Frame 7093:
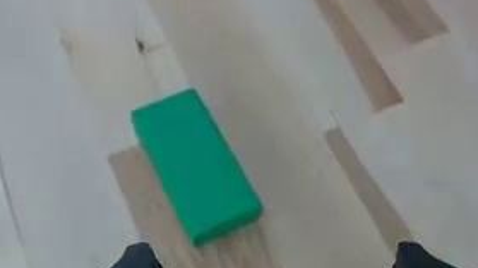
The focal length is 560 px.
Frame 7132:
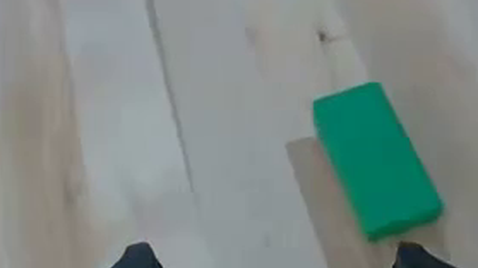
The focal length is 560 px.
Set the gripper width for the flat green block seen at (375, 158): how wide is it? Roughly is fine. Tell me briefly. Close to 3 cm.
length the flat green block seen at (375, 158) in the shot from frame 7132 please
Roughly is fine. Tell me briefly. Best guess, 6 cm.
